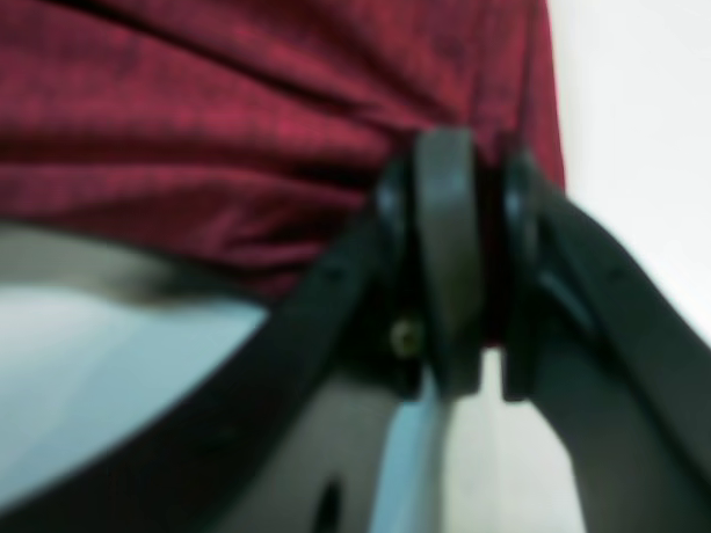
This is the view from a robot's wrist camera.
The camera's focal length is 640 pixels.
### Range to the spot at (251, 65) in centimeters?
Around 13.1 centimeters.

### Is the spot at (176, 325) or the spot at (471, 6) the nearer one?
The spot at (471, 6) is closer.

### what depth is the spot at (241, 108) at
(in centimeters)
Maybe 13.0 centimeters.

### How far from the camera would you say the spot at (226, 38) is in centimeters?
13.0 centimeters or so.

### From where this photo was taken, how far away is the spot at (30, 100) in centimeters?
Approximately 13.0 centimeters.

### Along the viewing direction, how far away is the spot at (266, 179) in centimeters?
The spot at (266, 179) sits about 13.1 centimeters away.

